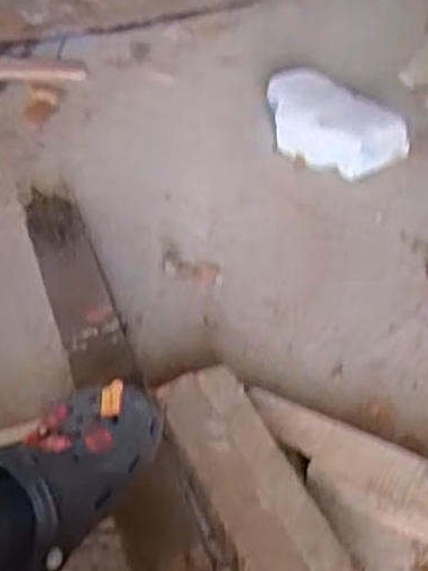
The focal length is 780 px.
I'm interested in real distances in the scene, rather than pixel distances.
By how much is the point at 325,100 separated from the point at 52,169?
15.41 inches

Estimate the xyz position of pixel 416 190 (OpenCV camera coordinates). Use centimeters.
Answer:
(28.4, -13.3, 108.2)

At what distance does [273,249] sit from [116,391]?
0.366 metres

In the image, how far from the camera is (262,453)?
2.219 feet

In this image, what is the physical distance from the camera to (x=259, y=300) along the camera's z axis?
2.991 feet

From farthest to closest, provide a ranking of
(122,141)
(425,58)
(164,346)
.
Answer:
(425,58), (122,141), (164,346)

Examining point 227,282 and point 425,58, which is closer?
point 227,282

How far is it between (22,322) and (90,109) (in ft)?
1.562

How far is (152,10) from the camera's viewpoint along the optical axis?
141.1cm

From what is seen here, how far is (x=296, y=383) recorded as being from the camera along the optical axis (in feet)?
2.735

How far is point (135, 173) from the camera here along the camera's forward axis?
1122mm

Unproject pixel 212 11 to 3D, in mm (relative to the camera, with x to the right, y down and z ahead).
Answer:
(1, -495, 1448)

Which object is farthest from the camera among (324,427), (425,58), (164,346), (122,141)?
(425,58)

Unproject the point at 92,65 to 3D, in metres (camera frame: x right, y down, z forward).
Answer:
(-0.195, -0.358, 1.314)

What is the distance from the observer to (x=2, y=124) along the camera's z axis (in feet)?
3.971

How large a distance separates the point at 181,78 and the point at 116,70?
109 mm

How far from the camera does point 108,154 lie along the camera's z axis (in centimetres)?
115.7

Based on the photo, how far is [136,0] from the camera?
1413mm

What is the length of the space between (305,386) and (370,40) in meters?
0.804

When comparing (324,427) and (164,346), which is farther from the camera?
(164,346)

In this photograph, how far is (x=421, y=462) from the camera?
693 millimetres

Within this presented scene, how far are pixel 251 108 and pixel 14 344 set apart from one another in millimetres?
566
